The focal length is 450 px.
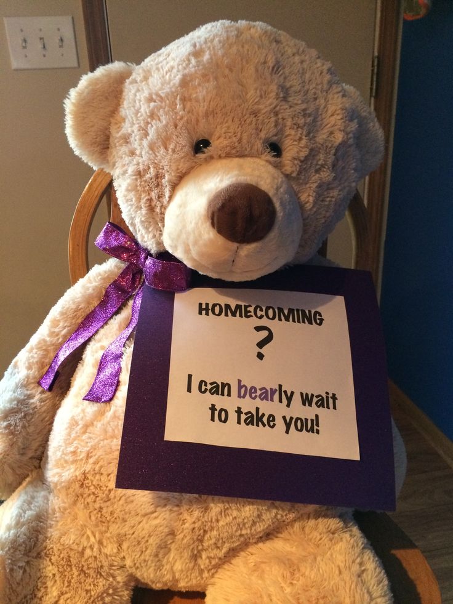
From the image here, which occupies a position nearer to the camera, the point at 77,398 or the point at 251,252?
the point at 251,252

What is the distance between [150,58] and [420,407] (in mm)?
1369

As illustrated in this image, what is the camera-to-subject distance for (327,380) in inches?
19.6

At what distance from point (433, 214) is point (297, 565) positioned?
1.13 metres

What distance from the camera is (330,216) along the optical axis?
20.0 inches

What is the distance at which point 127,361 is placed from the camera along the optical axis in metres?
0.53

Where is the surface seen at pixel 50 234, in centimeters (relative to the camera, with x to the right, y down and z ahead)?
(-49, -19, 125)

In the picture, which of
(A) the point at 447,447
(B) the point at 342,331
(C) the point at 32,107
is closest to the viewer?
(B) the point at 342,331

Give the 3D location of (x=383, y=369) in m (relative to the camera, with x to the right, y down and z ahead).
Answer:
(0.18, 0.08, 0.51)

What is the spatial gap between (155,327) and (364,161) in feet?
1.04

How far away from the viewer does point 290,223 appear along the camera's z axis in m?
0.44

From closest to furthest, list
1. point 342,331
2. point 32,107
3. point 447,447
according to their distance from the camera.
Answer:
point 342,331, point 32,107, point 447,447

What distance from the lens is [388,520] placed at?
2.07 ft

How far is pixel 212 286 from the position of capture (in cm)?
53

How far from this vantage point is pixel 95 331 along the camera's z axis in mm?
583

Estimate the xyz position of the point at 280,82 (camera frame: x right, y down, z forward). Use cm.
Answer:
(5, -22, 45)

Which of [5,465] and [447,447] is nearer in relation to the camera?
[5,465]

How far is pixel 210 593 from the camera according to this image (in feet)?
1.58

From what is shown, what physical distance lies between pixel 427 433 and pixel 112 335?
126 centimetres

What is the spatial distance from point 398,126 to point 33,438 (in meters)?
1.36

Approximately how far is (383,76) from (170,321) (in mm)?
1153

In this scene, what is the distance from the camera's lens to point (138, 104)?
0.48m
